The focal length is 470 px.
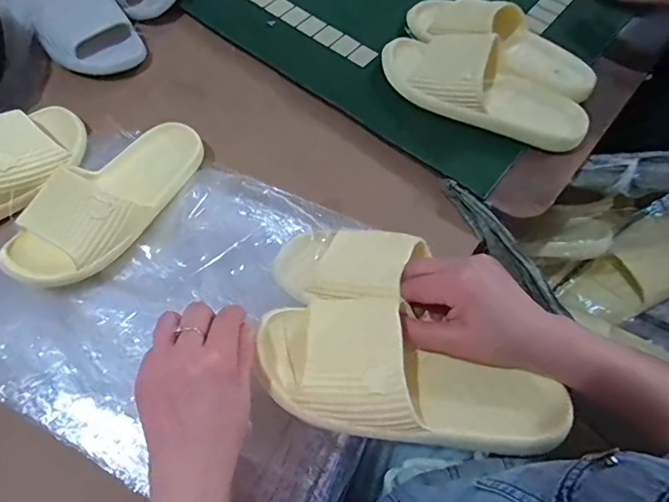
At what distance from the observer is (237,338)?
13.21 inches

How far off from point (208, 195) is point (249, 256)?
0.282 feet

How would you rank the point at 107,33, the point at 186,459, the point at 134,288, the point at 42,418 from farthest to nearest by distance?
the point at 107,33
the point at 134,288
the point at 42,418
the point at 186,459

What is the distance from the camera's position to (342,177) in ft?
2.01

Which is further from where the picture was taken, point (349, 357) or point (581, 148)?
point (581, 148)

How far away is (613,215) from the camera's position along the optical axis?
71.1cm

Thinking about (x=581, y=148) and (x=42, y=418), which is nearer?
(x=42, y=418)

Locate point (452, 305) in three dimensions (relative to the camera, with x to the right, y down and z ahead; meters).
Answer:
(0.090, 0.043, 0.378)

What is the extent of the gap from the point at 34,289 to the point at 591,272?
0.78m

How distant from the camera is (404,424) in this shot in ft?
1.16

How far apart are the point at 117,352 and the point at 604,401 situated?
0.42 metres

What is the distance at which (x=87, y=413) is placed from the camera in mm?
417

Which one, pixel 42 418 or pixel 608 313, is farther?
pixel 608 313

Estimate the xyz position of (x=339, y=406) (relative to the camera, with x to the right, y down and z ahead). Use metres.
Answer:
(0.002, 0.116, 0.353)

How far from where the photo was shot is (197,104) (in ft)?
2.12

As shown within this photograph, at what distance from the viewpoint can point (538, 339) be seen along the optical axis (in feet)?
1.23

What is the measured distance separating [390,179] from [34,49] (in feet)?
1.67

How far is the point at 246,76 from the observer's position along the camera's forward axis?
2.141 ft

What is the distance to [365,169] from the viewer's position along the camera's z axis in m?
0.60

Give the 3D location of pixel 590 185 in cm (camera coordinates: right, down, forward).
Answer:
(33.3, -8.6, 65.6)

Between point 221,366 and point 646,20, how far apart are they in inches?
31.86

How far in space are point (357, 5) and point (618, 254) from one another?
565 mm

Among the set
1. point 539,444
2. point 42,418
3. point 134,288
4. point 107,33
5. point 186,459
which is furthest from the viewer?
point 107,33
